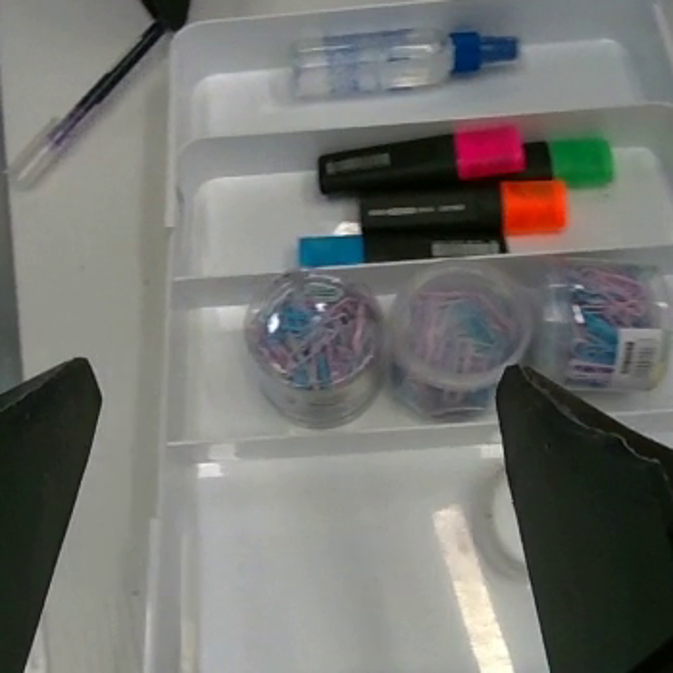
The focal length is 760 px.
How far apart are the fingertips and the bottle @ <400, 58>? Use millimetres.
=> ~316 millimetres.
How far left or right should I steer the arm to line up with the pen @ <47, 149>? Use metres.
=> Left 0.161 metres.
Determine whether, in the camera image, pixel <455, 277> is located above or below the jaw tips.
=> Above.
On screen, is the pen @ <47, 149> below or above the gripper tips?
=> Above.
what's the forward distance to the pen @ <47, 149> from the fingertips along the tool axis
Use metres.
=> ~0.267 metres.
